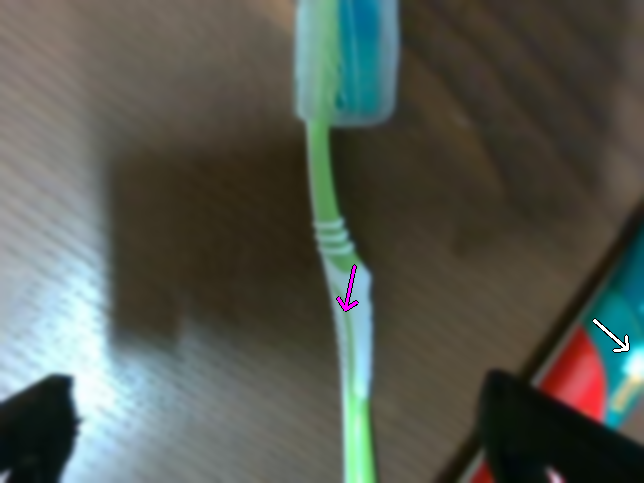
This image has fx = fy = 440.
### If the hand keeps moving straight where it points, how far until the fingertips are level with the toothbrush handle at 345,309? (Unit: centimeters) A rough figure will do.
3 centimetres

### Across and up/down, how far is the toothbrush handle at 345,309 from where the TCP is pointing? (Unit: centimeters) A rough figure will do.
right by 2 centimetres / up by 0 centimetres

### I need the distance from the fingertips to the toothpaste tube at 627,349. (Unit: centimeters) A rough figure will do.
10 centimetres

